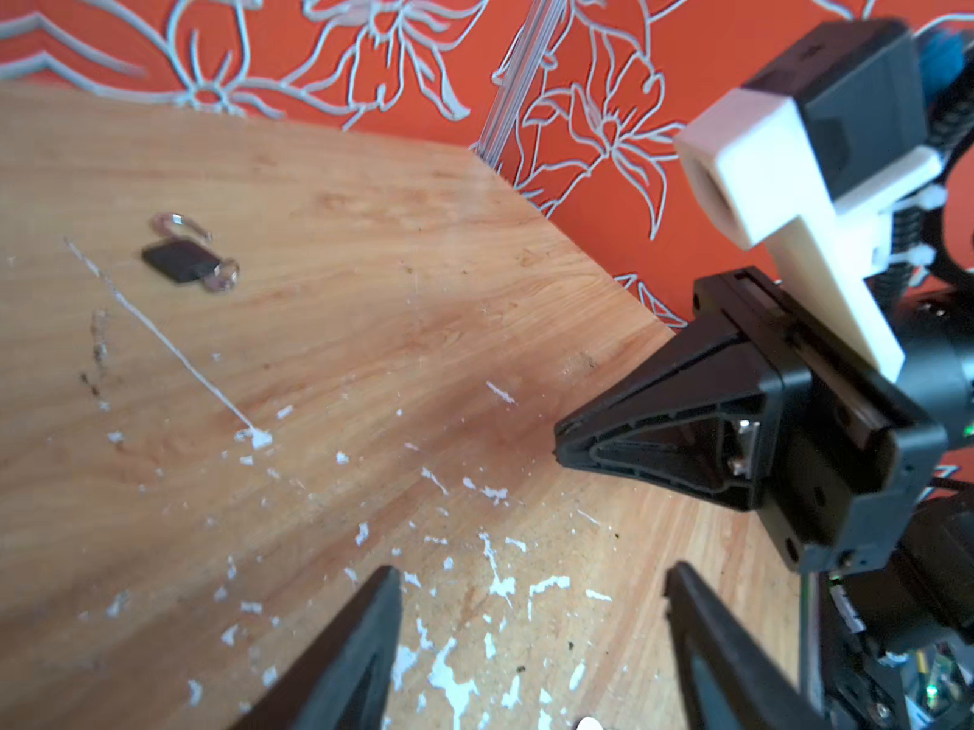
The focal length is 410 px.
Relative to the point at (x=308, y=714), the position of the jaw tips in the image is higher.
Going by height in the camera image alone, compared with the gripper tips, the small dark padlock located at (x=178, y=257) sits higher.
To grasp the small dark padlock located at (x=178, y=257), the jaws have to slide left.
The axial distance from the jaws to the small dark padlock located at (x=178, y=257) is 8 in.
